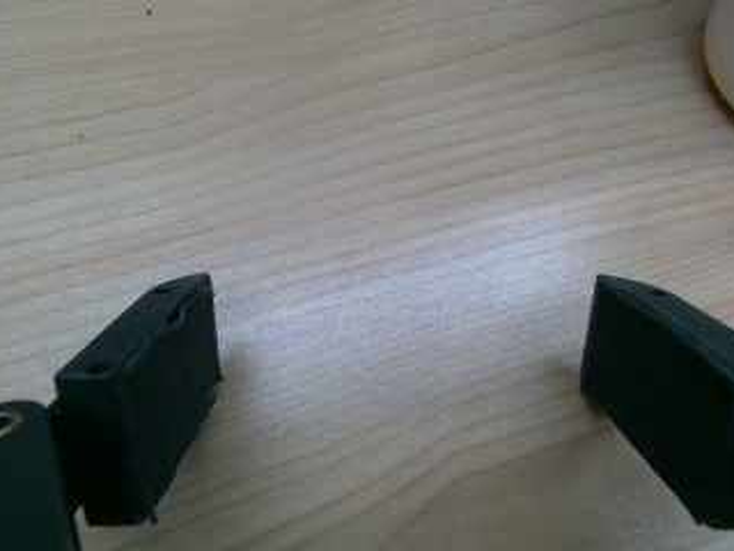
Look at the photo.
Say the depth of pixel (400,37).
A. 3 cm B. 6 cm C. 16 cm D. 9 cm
C. 16 cm
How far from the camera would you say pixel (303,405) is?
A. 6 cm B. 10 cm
B. 10 cm
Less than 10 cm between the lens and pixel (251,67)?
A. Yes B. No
B. No
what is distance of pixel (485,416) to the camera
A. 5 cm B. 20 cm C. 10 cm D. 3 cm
C. 10 cm
